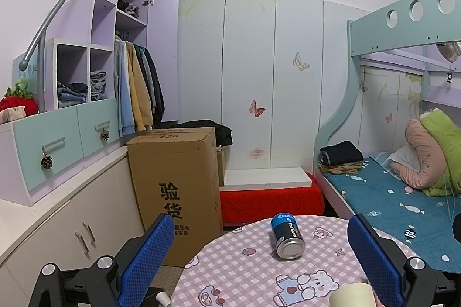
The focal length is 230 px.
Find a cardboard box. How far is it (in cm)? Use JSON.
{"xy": [173, 165], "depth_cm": 106.0}
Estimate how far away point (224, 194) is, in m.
1.503
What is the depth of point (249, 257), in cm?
48.5
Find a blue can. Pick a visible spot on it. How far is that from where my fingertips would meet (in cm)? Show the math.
Where the fingertips would meet: pixel (260, 211), depth ≈ 13.1 cm
Blue can: pixel (290, 245), depth ≈ 45.6 cm
Forward = object depth - fingertip depth = 45.6 - 13.1 = 32.5 cm
Right of the fingertips ≈ 6.3 cm
Down from the fingertips ≈ 16.6 cm
Straight-line distance = sqrt(forward^2 + right^2 + down^2) = sqrt(32.5^2 + 6.3^2 + 16.6^2) = 37.0 cm
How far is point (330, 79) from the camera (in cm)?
172.2
